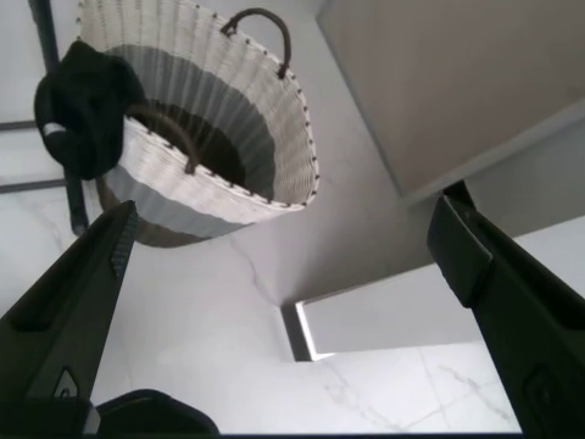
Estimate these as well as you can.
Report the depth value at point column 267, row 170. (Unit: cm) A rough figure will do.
88
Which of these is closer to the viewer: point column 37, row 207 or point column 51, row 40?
point column 51, row 40
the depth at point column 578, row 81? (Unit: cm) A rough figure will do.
98
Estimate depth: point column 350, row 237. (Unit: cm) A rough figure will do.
126
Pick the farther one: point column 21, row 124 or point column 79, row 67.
point column 21, row 124
